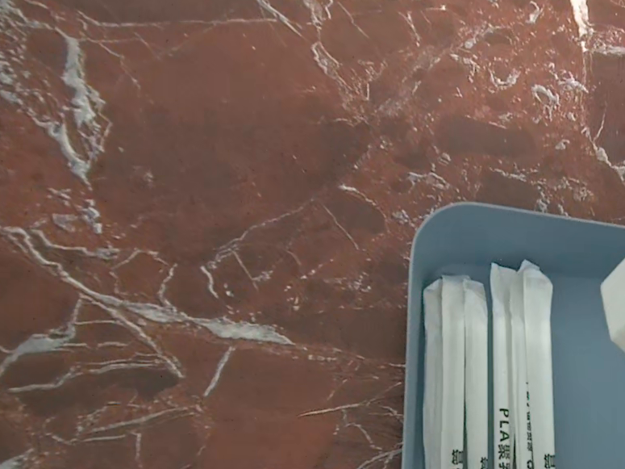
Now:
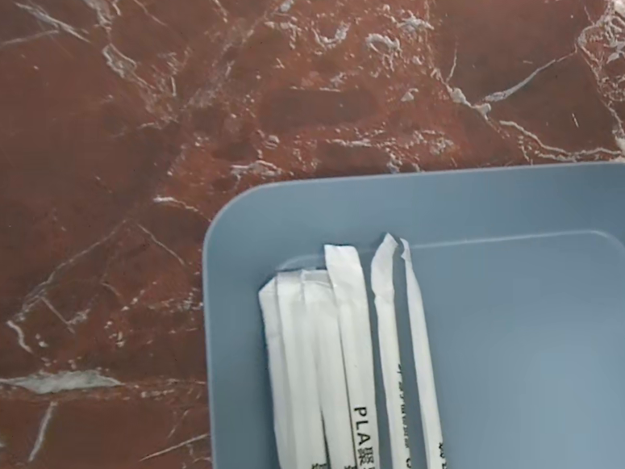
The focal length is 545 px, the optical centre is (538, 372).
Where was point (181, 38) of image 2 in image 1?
[379, 51]
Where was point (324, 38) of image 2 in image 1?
[498, 79]
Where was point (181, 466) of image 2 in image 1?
[334, 427]
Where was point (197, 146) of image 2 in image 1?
[381, 148]
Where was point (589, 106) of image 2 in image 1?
out of view
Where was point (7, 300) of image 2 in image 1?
[203, 248]
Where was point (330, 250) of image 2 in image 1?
[495, 268]
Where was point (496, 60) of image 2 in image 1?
out of view
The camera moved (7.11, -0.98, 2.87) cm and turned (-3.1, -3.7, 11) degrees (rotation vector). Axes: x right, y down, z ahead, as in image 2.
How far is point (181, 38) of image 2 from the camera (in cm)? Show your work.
Match in image 1: (379, 51)
Lens distortion: small, but non-square pixels can throw off triangulation
Estimated depth: about 25.2 cm
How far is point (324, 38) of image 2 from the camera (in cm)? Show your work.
Match in image 1: (498, 79)
Lens distortion: small, but non-square pixels can throw off triangulation
Estimated depth: about 26.4 cm
